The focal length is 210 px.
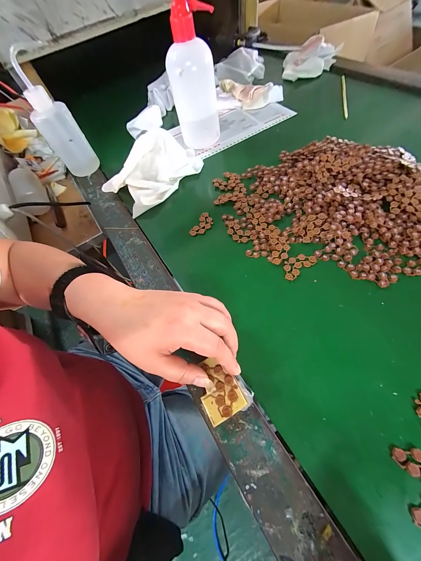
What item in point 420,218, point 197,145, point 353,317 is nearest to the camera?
point 353,317

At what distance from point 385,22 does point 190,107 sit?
174.2cm

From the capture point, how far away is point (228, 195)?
13.68 inches

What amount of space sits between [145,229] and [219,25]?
2.688ft

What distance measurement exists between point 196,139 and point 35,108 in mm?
274

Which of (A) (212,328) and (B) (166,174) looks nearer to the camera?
(A) (212,328)

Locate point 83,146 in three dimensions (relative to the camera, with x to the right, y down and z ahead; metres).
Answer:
(-0.238, -0.252, 0.394)

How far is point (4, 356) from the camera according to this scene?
0.172 m

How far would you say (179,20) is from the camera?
0.299m

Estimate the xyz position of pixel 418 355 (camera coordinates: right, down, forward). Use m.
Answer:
(0.205, 0.074, 0.207)

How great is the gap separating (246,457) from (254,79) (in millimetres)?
731

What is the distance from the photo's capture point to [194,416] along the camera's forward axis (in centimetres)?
37.6

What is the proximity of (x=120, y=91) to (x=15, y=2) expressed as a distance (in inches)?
10.11

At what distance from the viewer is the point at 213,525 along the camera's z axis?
68.7cm

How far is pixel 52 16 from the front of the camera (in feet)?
1.517

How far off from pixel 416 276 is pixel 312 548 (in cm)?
27.5

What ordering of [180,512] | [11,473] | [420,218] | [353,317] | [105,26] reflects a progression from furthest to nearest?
[105,26] → [180,512] → [420,218] → [353,317] → [11,473]

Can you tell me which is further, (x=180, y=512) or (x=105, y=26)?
(x=105, y=26)

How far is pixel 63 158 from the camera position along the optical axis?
0.402 metres

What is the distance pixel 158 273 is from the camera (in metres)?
0.297

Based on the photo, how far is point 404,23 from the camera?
46.33 inches

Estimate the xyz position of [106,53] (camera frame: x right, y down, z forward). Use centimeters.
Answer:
(-26.7, -58.4, 54.1)
